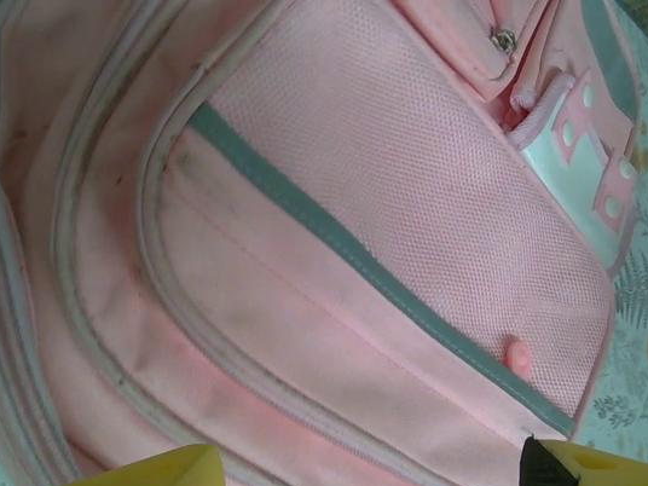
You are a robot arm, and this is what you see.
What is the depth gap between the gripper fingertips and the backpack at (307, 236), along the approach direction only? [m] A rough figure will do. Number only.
0.09
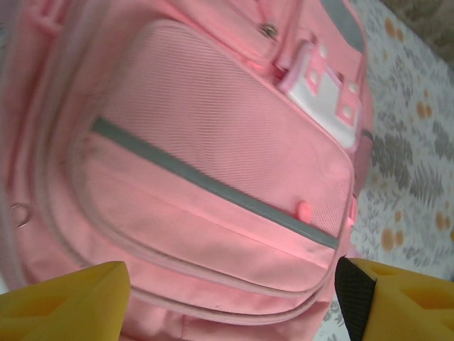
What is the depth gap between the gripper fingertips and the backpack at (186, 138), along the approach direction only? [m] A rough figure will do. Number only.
0.11
